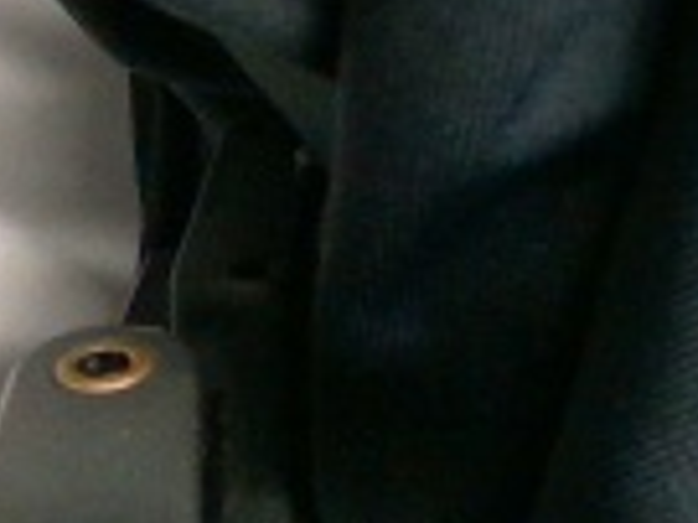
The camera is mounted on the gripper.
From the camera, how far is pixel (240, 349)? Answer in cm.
About 9.0 cm

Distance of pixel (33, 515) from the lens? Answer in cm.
About 6.5 cm

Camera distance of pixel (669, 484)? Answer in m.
About 0.062 m

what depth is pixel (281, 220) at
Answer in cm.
About 9.4 cm

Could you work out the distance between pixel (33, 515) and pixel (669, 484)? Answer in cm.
About 3.5 cm

